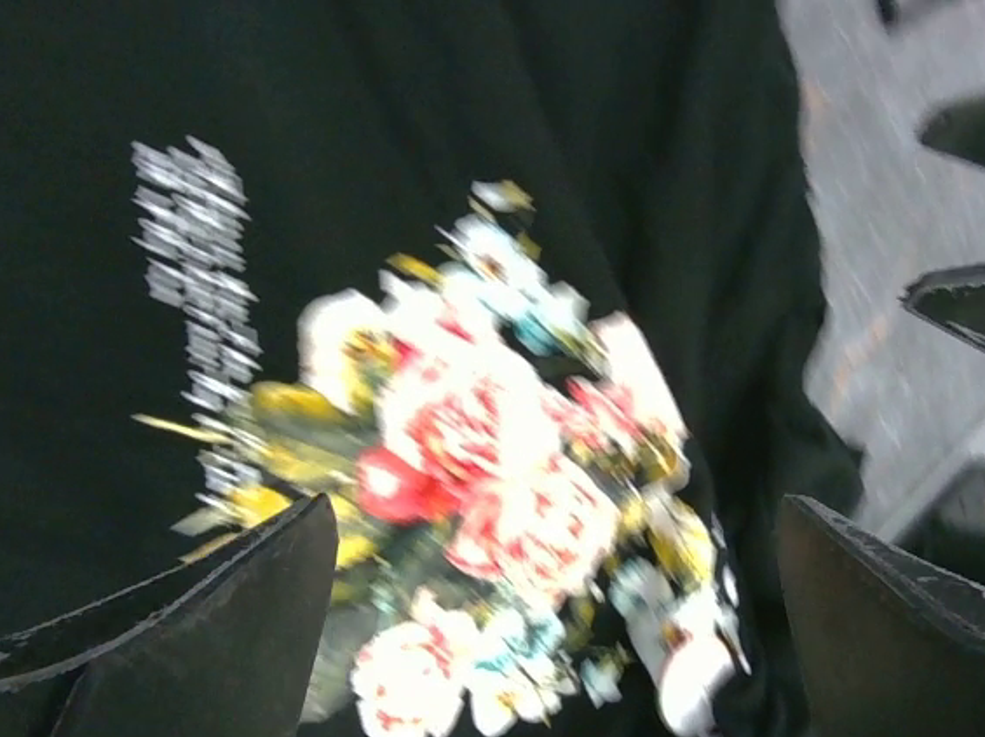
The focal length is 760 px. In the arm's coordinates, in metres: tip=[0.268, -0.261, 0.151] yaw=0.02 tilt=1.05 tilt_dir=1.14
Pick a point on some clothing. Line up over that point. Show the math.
Clothing: pixel (7, 495)
Going straight down, the gripper lands at: (320, 480)
Offset right in the picture ≈ -0.088 m
Offset up in the picture ≈ 0.000 m
Picture right, in the arm's axes = (cos(yaw), sin(yaw)) = (cos(0.02), sin(0.02)) = (1.000, 0.020)
Picture up, in the arm's axes = (-sin(yaw), cos(yaw)) = (-0.020, 1.000)
Move = offset right · picture right + offset up · picture up = -0.088 · (1.000, 0.020) + 0.000 · (-0.020, 1.000) = (-0.088, -0.002) m
Goal = tip + move = (0.268, -0.261) + (-0.088, -0.002) = (0.180, -0.263) m
Distance to move = √((-0.088)² + (-0.002)²) = 0.088 m
Lined up already (within 0.02 m)? 0.088 ≥ 0.02, so no
